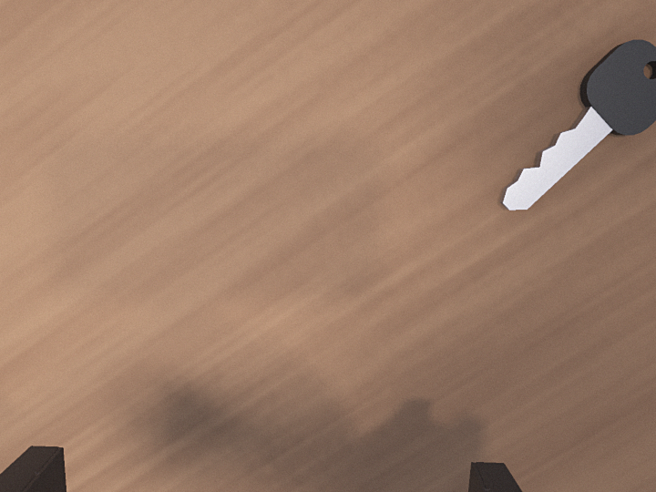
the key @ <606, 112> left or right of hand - Right
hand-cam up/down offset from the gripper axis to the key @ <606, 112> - Up by 0.07 metres
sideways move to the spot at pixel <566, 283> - Right by 0.07 metres
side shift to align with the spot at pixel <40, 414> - Left by 0.06 metres
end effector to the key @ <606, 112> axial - 0.04 metres
